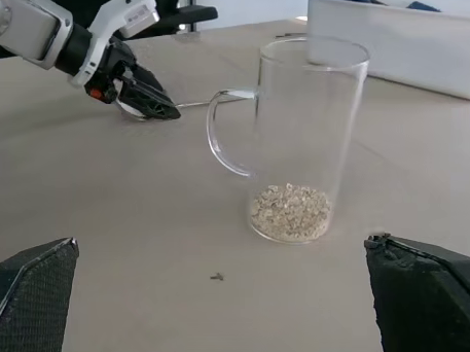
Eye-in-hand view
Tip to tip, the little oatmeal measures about 5.2 centimetres.
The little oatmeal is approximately 3.7 centimetres in width.
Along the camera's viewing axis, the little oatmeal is 26.3 centimetres out.
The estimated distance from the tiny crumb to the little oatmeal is 6.8 centimetres.
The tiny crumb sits 24.1 centimetres from the camera.
